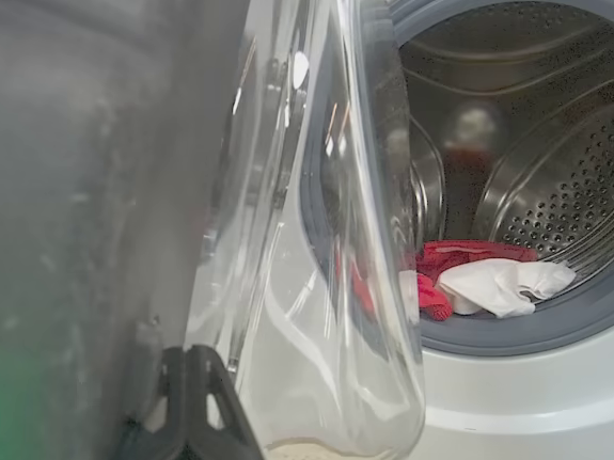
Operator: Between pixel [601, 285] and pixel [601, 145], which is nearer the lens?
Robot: Pixel [601, 285].
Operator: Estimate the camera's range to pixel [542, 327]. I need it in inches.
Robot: 19.8 in.
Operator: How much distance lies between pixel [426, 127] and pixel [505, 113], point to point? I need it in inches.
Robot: 3.6 in.
